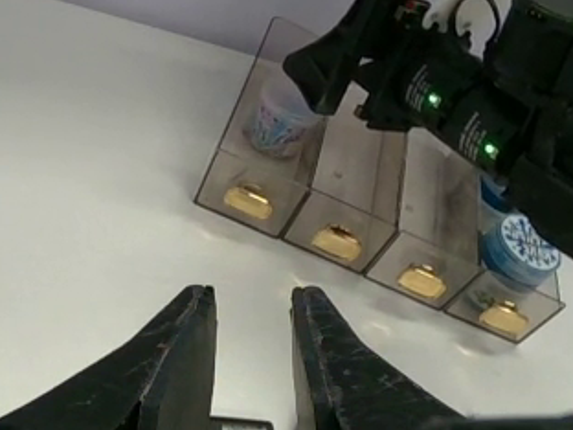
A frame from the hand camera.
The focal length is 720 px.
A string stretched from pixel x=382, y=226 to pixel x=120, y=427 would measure 510 millimetres.
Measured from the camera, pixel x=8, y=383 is 437 millimetres away.
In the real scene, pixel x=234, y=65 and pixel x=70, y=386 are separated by 669 millimetres, point to point.
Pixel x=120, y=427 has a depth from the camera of 75 millimetres.
